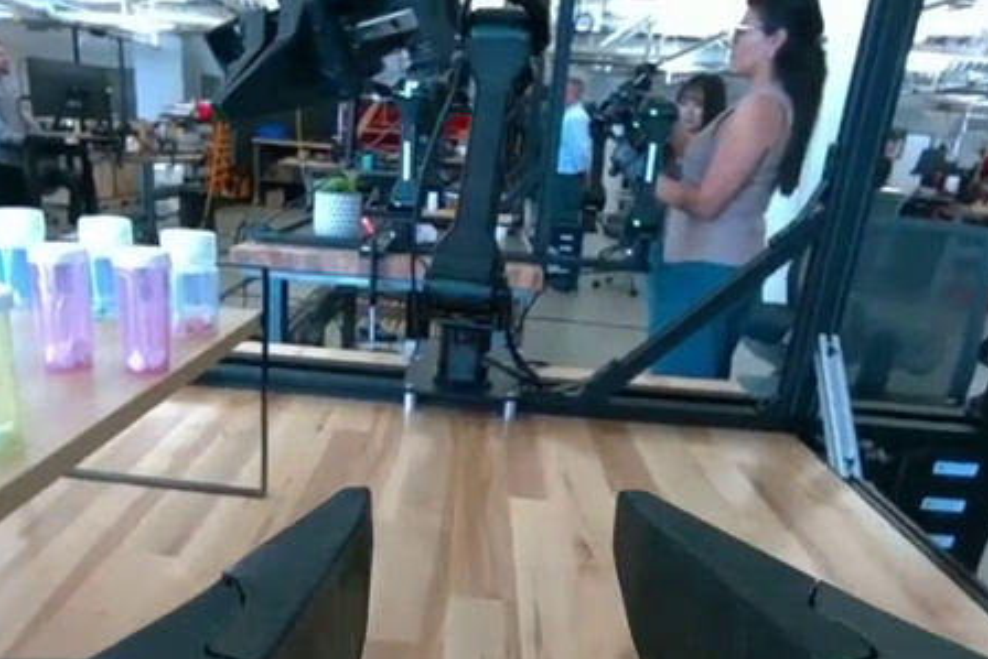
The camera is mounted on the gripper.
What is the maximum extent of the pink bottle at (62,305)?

About 2.5 inches

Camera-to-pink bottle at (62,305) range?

About 13.8 inches

